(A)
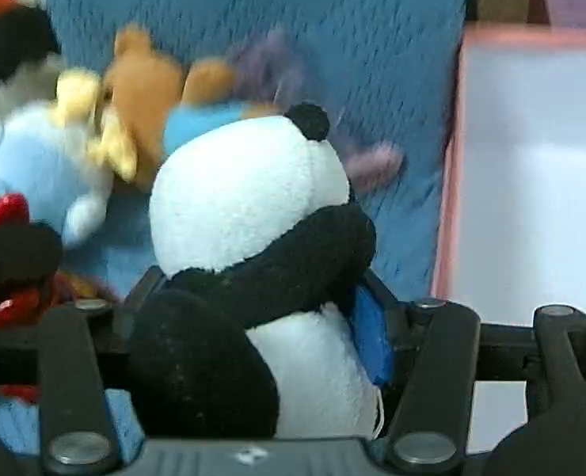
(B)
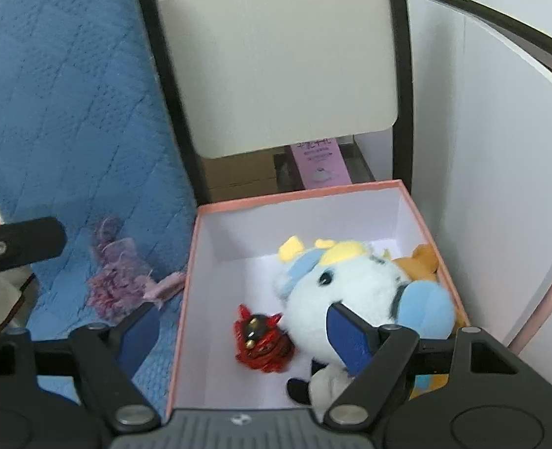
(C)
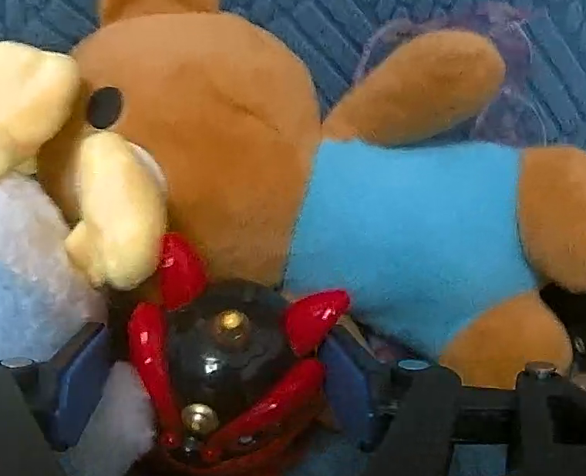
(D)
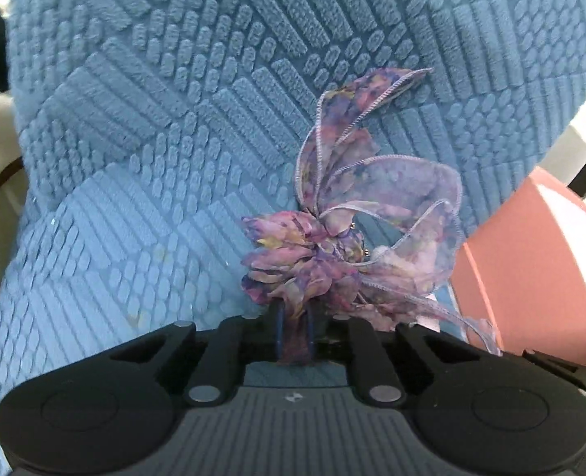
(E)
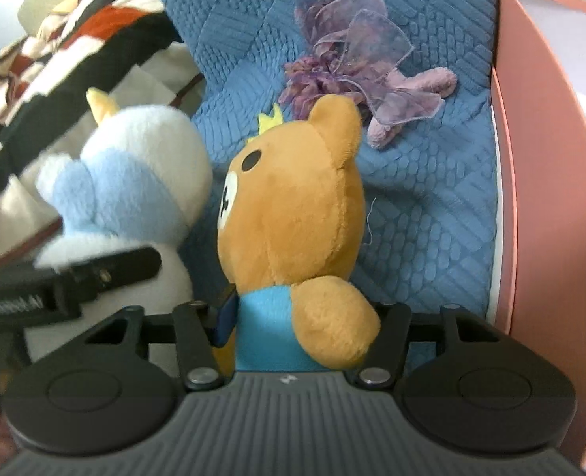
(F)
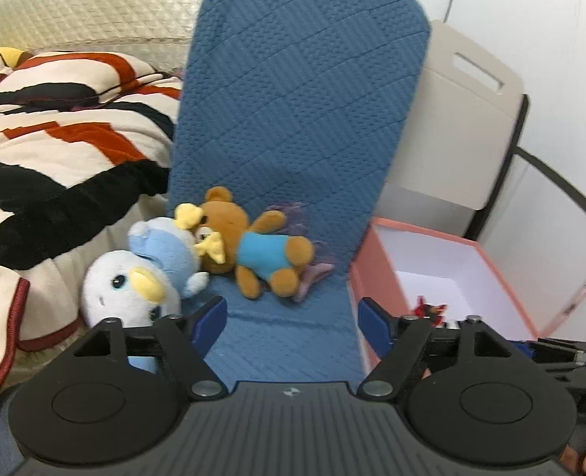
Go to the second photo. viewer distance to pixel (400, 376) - 70 mm
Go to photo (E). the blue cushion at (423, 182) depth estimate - 197 mm
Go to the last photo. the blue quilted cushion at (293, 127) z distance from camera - 417 mm
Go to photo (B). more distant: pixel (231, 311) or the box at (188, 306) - pixel (231, 311)
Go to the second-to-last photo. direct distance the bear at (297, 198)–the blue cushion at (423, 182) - 131 mm
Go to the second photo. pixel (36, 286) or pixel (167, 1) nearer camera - pixel (167, 1)
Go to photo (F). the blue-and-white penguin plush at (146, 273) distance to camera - 299 mm
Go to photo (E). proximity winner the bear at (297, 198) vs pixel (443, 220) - the bear at (297, 198)
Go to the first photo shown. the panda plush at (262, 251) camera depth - 119 mm
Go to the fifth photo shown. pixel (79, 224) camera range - 138 mm
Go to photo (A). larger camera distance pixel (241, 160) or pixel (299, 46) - pixel (299, 46)
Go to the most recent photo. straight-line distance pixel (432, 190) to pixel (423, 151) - 90 mm
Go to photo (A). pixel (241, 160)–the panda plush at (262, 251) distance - 20 mm
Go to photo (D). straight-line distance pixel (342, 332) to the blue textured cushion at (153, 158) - 136 mm
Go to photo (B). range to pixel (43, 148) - 421 mm
